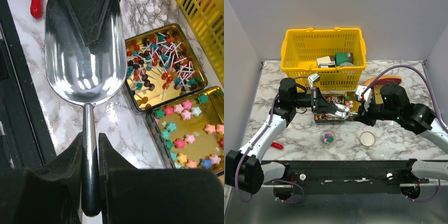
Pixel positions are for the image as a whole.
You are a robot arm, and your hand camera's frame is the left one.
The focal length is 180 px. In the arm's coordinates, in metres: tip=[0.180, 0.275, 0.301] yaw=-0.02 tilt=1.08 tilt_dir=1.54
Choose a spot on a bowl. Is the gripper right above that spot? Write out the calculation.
Bowl: pixel (83, 56)
Spot straight below the gripper: (93, 137)
Error right in the image: about -0.007 m
Error up in the image: about 0.059 m
Image right, in the arm's axes = (cos(yaw), sin(yaw)) = (cos(-0.02), sin(-0.02)) = (1.000, -0.020)
Image up, in the arm's axes = (-sin(yaw), cos(yaw)) = (0.020, 1.000)
Move = error right * image right + error up * image up = -0.007 * (1.000, -0.020) + 0.059 * (0.020, 1.000) = (-0.006, 0.059) m
Goal = tip + move = (0.180, 0.275) + (-0.006, 0.059) = (0.174, 0.334) m
Distance to move = sqrt((-0.006)^2 + 0.059^2) = 0.059 m
Lined up (within 0.02 m)? 0.059 >= 0.02, so no
